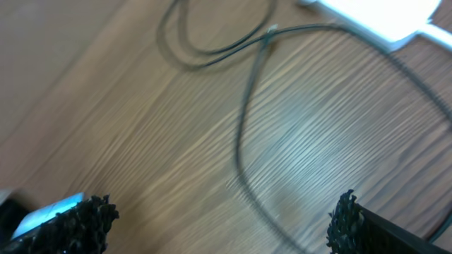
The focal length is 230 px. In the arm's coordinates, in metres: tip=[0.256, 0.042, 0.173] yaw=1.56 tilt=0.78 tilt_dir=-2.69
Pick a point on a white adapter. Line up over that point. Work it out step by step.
White adapter: pixel (388, 20)
Going straight down, the gripper lands at: (290, 194)
Offset right in the picture ≈ 0.115 m
Offset up in the picture ≈ 0.175 m
Picture right, in the arm's axes = (cos(yaw), sin(yaw)) = (cos(1.56), sin(1.56)) = (0.011, 1.000)
Picture up, in the arm's axes = (-sin(yaw), cos(yaw)) = (-1.000, 0.011)
Move = offset right · picture right + offset up · picture up = 0.115 · (0.011, 1.000) + 0.175 · (-1.000, 0.011) = (-0.174, 0.117) m
Goal = tip + move = (0.256, 0.042) + (-0.174, 0.117) = (0.082, 0.159) m
Length of the move = √((-0.174)² + 0.117²) = 0.210 m
Lined up already (within 0.02 m)? 0.210 ≥ 0.02, so no
